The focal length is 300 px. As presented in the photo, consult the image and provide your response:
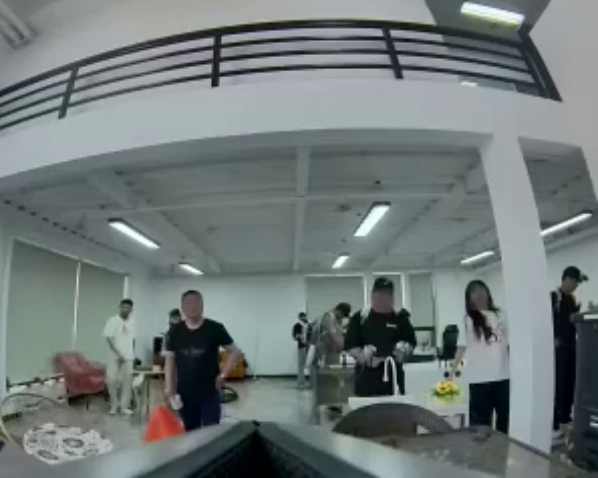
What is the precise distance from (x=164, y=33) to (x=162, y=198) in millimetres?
1778

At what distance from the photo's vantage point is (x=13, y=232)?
9.720 feet

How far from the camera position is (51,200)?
3.01 m

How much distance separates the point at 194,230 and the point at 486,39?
4.36 m

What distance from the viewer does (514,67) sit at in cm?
245.8

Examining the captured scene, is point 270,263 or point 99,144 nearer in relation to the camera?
point 99,144

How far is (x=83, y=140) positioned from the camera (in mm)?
1941

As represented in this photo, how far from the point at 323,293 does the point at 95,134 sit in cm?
469.7

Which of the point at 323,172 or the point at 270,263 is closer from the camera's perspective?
the point at 323,172

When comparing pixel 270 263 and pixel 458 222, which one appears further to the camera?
pixel 270 263

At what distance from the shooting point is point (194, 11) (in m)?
2.61

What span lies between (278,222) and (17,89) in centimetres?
365.3

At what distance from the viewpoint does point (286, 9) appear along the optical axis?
8.594 ft

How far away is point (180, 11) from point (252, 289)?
443.0 centimetres

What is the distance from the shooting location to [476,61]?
2455 mm

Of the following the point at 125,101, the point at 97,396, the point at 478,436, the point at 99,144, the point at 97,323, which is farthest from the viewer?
the point at 97,323

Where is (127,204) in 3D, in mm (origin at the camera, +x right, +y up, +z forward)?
(-1894, 416, 3071)

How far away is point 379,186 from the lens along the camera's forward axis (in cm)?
349.1

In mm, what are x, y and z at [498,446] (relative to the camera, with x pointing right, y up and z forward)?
(636, -613, 735)

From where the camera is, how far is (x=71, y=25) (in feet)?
8.65

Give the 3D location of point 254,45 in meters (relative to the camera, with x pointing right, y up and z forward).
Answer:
(-0.345, 1.684, 2.415)

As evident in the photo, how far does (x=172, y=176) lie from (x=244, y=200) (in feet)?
2.60

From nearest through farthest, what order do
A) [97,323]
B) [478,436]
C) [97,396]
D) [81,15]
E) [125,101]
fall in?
1. [478,436]
2. [125,101]
3. [81,15]
4. [97,396]
5. [97,323]
